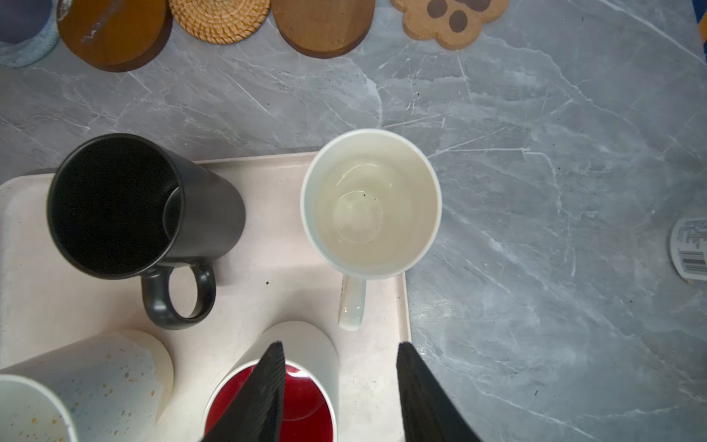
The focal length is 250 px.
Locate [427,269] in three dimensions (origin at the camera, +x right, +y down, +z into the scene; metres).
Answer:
(0.081, 0.050, 0.246)

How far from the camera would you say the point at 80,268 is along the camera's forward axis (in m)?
0.143

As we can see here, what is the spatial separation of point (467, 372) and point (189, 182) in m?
0.279

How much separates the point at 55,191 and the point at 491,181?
342mm

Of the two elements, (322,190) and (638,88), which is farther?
(638,88)

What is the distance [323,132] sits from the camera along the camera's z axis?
0.257 meters

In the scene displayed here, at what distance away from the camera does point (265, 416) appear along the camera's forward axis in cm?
7.3

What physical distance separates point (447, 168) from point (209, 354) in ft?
0.943

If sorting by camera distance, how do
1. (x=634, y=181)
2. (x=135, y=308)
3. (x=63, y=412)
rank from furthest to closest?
(x=634, y=181) > (x=135, y=308) > (x=63, y=412)

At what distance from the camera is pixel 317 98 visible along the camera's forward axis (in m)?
0.261

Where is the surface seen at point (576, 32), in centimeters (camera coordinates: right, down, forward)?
(25.5, -18.9, 27.4)

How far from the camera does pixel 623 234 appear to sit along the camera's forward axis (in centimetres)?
25.2

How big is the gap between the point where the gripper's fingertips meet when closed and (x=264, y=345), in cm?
10.8

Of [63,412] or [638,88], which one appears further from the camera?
[638,88]

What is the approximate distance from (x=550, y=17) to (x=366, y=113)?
23.3cm

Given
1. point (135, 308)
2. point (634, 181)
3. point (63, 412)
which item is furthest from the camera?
point (634, 181)

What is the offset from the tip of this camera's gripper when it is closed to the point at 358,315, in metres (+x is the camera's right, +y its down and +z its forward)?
(0.007, 0.005, 0.054)

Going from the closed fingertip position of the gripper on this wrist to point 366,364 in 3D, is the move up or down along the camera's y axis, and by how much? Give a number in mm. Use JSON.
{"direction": "down", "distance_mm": 80}

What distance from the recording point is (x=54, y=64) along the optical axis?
0.258 meters

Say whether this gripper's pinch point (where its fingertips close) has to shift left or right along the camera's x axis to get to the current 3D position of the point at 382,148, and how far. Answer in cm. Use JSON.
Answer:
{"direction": "right", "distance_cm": 2.2}

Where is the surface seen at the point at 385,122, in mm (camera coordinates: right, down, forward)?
(41, -92, 260)

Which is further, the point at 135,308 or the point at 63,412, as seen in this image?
the point at 135,308

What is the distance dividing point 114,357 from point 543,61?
46.7 cm

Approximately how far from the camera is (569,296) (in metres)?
0.245

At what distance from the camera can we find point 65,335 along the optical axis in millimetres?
231

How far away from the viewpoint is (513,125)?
26.2 cm

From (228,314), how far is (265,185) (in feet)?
0.397
